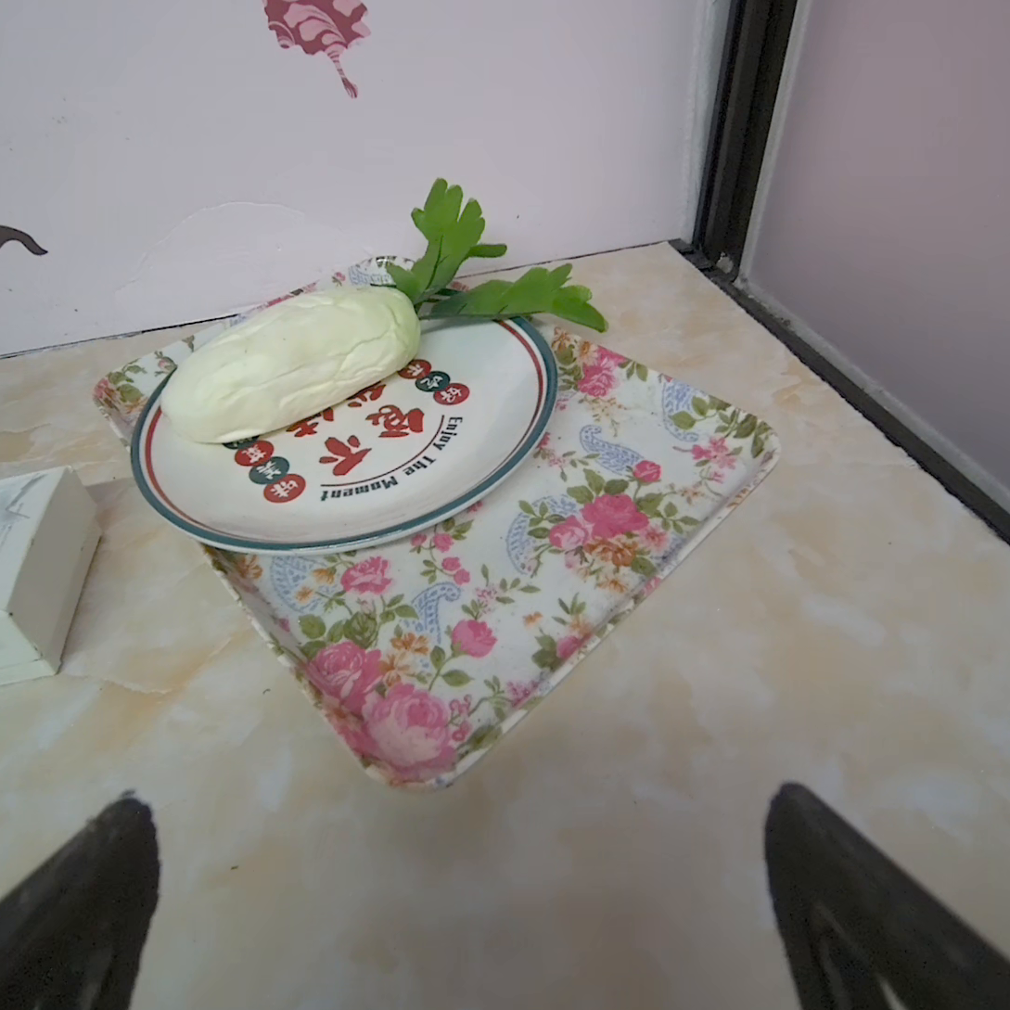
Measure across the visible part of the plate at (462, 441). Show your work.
Real size ≈ 18.6 cm
Edge pixels: (140, 489), (556, 400)
Size in the image = sqrt((556 - 140)^2 + (489 - 400)^2) = 425 px
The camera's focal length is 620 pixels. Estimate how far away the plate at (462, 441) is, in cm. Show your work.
Distance = focal length * real size / size in the image = 620 * 18.6 / 425 = 27.1 cm
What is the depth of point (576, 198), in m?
0.456
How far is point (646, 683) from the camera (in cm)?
21.3
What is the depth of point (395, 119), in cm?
40.4
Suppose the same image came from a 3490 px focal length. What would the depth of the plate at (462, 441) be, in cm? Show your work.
Distance = focal length * real size / size in the image = 3490 * 18.6 / 425 = 152.7 cm
